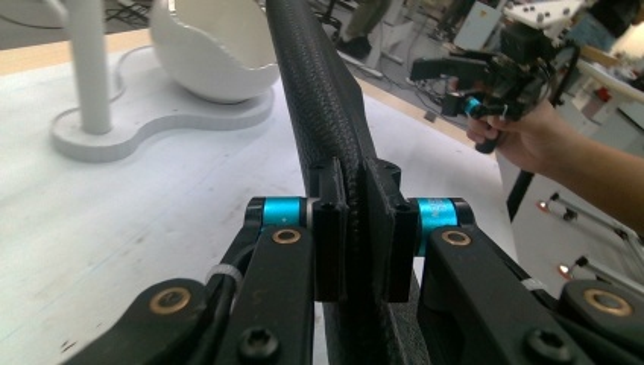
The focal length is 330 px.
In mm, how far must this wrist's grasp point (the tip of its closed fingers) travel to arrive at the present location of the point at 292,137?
268

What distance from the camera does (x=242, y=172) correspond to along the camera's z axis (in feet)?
0.982

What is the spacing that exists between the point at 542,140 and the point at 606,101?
2987mm

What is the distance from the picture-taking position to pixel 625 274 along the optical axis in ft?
5.365

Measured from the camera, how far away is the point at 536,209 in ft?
6.048

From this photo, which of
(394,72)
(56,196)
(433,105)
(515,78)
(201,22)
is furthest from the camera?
(394,72)

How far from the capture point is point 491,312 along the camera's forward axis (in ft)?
0.167

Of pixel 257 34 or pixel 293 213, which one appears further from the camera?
pixel 257 34

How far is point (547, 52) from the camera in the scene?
31.9 cm

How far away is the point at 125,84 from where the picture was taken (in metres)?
0.319

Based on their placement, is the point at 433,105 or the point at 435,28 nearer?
the point at 433,105

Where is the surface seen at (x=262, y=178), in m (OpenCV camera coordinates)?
(-0.055, -0.004, 0.303)

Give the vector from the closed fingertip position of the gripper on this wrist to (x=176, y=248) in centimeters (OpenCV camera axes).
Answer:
(-10.7, 3.7, 10.7)

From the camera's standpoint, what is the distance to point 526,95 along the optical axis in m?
0.308

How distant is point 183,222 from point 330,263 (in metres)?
0.186

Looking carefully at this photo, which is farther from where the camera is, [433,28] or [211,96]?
[433,28]

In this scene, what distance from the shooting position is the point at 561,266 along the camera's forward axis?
1.485 meters

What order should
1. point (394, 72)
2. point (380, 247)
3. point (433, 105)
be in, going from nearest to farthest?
point (380, 247) < point (433, 105) < point (394, 72)

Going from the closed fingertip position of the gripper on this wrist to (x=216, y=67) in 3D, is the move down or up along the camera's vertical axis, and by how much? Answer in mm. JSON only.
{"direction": "up", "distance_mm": 112}

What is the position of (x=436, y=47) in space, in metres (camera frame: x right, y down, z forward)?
(1.154, -1.358, 3.311)

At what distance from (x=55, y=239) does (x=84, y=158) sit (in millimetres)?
75

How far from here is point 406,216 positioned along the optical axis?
0.256 ft

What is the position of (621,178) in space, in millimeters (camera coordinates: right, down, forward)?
(320, -4, 349)

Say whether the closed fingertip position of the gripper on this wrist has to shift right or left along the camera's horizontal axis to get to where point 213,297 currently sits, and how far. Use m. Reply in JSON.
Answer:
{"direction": "left", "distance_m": 0.030}

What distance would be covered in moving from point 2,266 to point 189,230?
0.319 ft

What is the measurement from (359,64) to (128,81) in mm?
2713

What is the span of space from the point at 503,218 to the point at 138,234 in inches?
15.31
